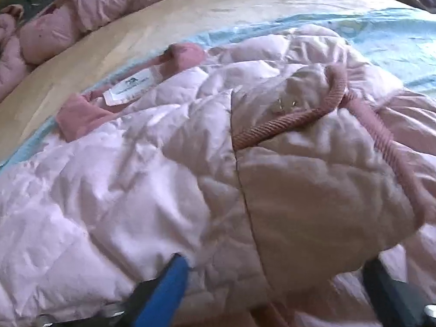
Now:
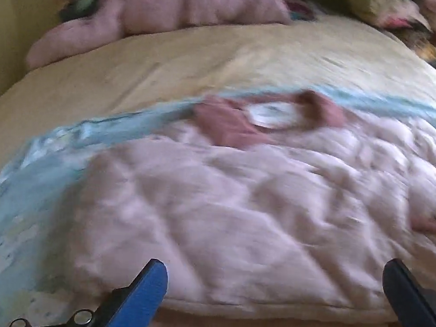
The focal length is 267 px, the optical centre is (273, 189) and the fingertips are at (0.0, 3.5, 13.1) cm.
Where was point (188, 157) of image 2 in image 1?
[19, 174]
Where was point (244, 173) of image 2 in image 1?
[51, 167]
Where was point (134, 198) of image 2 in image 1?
out of view
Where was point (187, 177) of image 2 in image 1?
[10, 195]
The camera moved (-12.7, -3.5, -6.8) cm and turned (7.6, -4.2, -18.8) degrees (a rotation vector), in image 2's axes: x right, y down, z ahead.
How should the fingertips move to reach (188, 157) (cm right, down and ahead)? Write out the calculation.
Match in image 1: (19, 174)
Lens distortion: too large to triangulate
Depth ≈ 26.5 cm
Right of the camera ≈ -8.8 cm
Down from the camera ≈ -3.4 cm
Offset = (right, down, depth) − fingertips = (-8.8, -3.4, 26.5) − (0.0, 3.5, 13.1) = (-8.8, -6.9, 13.4) cm
Is that point where the fingertips would close? no
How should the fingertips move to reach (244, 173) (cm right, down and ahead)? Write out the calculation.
Match in image 1: (51, 167)
Lens distortion: too large to triangulate
Depth ≈ 25.1 cm
Right of the camera = (x − centre x) × depth / focal length = (244 − 273) × 25.1 / 267 = -2.7 cm
Down from the camera = (y − centre y) × depth / focal length = (173 − 189) × 25.1 / 267 = -1.5 cm
Offset = (right, down, depth) − fingertips = (-2.7, -1.5, 25.1) − (0.0, 3.5, 13.1) = (-2.7, -5.0, 12.0) cm
Is that point where the fingertips would close? no
